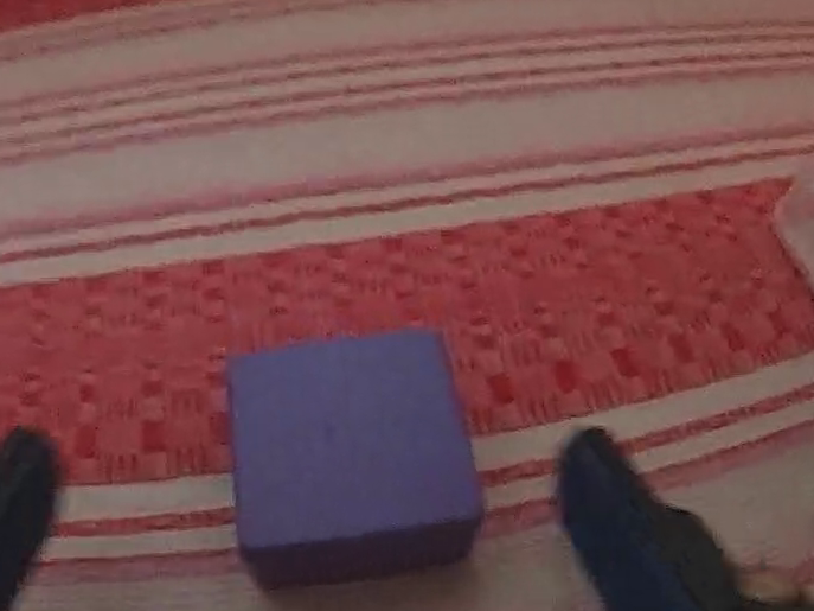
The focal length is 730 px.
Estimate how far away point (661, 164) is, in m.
0.172
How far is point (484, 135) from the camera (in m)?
0.183
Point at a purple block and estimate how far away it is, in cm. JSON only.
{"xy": [354, 466], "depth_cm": 10.9}
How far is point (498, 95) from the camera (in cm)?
19.3
